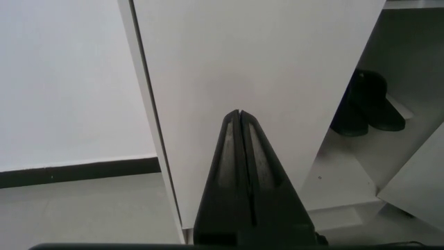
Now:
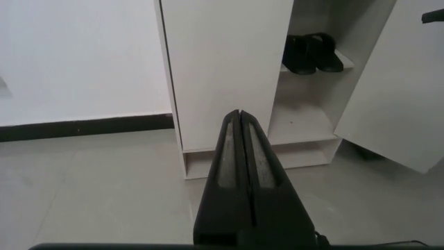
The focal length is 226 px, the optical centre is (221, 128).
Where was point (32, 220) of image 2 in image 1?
out of view
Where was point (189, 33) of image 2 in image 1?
[194, 100]
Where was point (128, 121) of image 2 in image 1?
[114, 165]
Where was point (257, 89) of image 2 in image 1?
[288, 160]
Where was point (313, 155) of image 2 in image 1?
[343, 214]
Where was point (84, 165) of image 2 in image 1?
[56, 228]
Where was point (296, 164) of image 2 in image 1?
[324, 227]
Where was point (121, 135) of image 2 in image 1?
[105, 182]
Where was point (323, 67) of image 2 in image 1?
[377, 123]
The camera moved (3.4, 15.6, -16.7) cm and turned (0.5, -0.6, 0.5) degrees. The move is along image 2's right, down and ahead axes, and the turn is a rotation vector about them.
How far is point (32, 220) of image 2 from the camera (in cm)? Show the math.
Same point in image 1: out of view, so can't triangulate
Depth: about 67.2 cm
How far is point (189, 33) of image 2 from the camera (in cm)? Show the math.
Same point in image 1: (194, 100)
Lens distortion: small
Corrected for the turn = (194, 100) rotated by (-0.5, 0.6, -0.5) degrees = (196, 102)
Disparity in y = 102 - 33 = 69 px
Pixels from centre = 102 - 128 = -26 px
Depth = (focal length * move down - pixels from centre * move ahead) / disparity = (226 * 15.6 - (-26) * (-16.7)) / 69 = (3525.6 - 434.2) / 69 = 3091.4 / 69 = 44.8 cm
